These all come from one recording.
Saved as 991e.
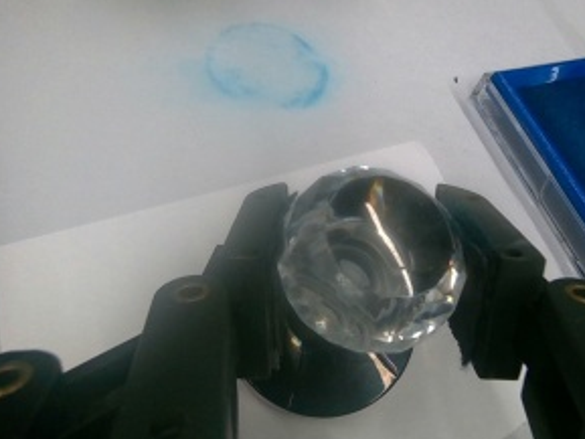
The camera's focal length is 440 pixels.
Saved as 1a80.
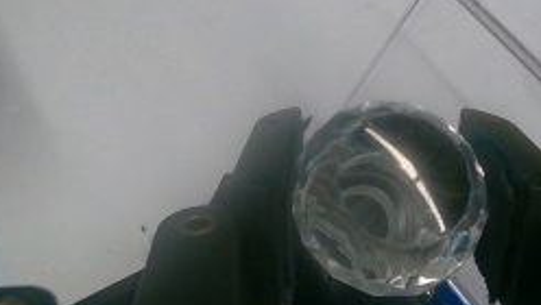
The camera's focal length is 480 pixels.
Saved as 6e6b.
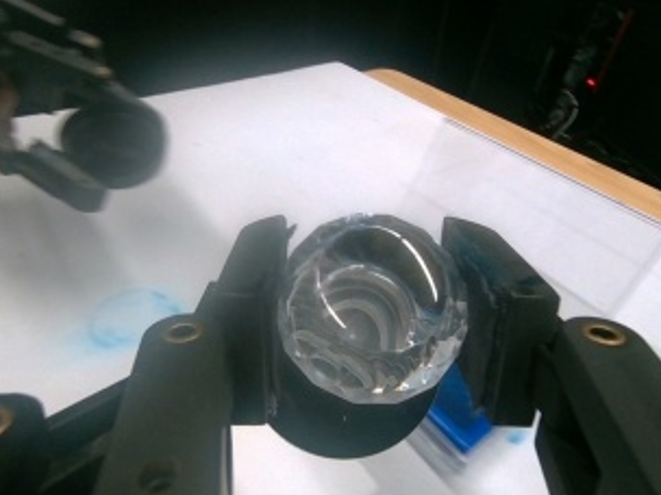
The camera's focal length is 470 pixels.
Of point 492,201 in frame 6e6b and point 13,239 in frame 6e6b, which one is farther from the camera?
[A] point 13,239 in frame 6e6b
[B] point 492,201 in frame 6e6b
B
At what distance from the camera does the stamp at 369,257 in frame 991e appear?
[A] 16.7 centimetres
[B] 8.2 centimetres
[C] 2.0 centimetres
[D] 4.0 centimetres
B
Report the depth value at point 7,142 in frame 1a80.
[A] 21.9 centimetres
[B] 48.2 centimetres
A
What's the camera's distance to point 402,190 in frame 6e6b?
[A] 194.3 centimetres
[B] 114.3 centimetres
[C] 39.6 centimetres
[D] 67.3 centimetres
C
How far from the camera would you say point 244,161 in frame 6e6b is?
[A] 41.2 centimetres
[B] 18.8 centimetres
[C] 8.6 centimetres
A
